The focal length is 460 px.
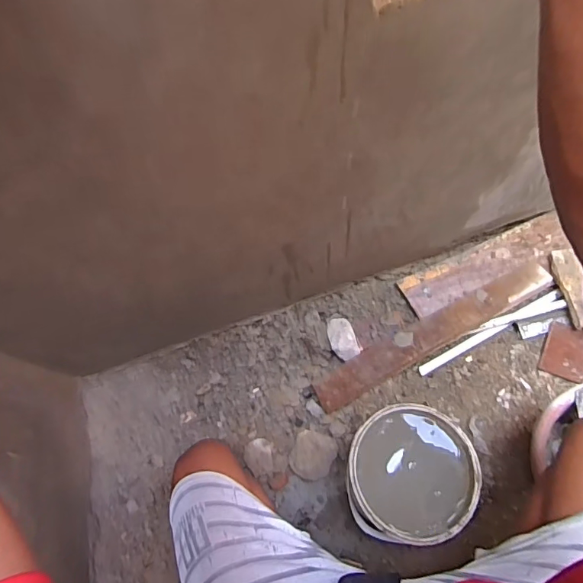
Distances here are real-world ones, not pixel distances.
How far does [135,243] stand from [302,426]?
47.7 centimetres

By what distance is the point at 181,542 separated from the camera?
60.9 cm

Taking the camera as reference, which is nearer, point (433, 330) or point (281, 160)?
point (281, 160)

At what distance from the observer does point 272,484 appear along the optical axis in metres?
0.814

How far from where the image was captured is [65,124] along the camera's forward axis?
1.161 ft

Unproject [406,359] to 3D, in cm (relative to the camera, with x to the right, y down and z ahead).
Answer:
(20.5, 12.2, 82.7)

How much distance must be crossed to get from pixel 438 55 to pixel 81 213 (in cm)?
37.8

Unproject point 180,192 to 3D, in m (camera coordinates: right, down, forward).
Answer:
(-0.115, -0.102, 0.481)

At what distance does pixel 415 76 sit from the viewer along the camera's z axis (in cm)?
45.3

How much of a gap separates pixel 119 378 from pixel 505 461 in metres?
0.712

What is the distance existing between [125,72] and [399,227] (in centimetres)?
51.2

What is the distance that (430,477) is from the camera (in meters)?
0.675

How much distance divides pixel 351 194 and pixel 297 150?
142 millimetres

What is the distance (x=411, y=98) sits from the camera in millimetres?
481

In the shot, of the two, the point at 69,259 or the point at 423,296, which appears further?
the point at 423,296

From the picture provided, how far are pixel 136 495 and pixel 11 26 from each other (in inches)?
30.35

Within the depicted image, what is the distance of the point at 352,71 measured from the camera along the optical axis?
42.1 centimetres

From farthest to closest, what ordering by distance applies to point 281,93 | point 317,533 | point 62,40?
point 317,533
point 281,93
point 62,40

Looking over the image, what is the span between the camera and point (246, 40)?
35.0 cm

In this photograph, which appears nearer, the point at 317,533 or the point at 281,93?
the point at 281,93

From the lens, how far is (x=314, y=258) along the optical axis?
759 millimetres

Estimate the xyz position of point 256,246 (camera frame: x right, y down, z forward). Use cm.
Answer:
(-4.8, -6.3, 64.0)

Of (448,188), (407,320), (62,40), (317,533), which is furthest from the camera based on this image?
(407,320)
